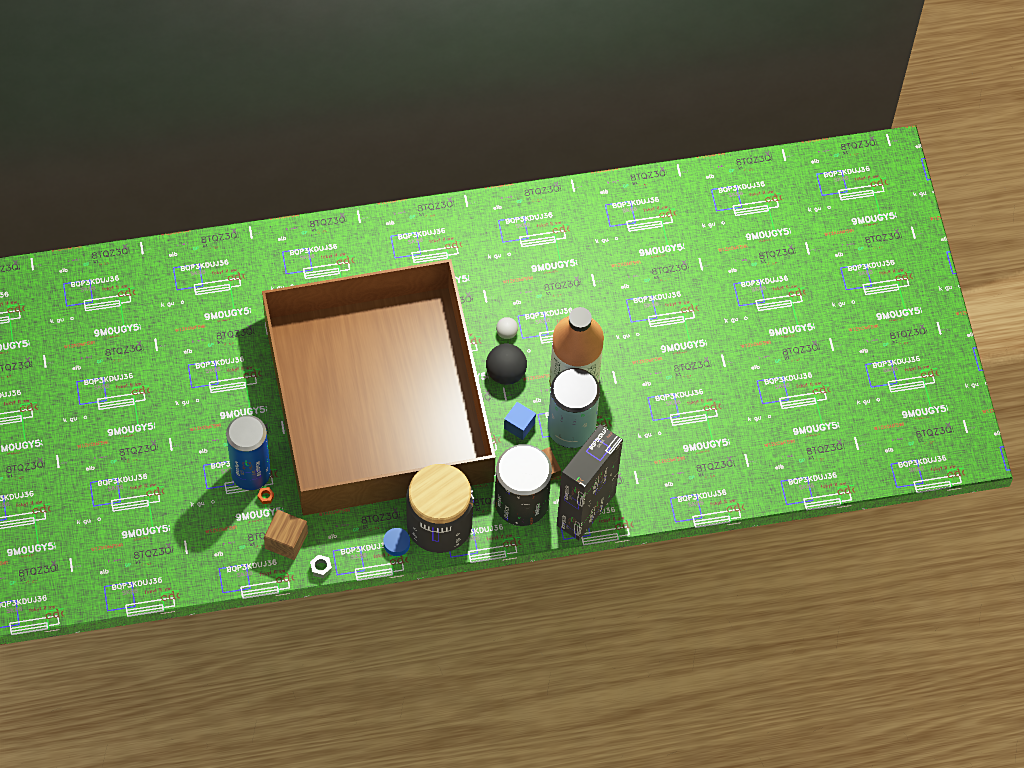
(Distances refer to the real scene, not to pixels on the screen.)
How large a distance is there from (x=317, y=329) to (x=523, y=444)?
0.37 metres

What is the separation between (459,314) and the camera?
4321mm

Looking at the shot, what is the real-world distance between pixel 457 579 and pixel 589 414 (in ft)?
3.21

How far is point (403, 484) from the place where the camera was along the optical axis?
4230 millimetres

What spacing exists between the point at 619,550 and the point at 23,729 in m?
1.00

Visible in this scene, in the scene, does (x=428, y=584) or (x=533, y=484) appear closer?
(x=533, y=484)

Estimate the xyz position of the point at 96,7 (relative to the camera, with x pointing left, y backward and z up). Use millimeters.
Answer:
(537, -4079, 486)

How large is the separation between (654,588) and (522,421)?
925 mm

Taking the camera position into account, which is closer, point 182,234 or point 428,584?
point 182,234

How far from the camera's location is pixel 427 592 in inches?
201.94

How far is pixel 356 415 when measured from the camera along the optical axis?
4318 mm

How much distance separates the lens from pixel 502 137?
456.5 cm

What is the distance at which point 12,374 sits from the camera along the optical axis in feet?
14.22

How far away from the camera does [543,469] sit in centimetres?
417.2

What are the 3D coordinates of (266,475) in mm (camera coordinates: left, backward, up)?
(330, -4250, -123)

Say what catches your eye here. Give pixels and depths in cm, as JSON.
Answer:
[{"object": "can", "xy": [573, 407], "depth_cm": 420.0}, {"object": "bin", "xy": [376, 384], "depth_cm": 433.9}]

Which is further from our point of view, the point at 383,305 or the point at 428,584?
the point at 428,584

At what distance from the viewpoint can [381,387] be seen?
433.8 cm
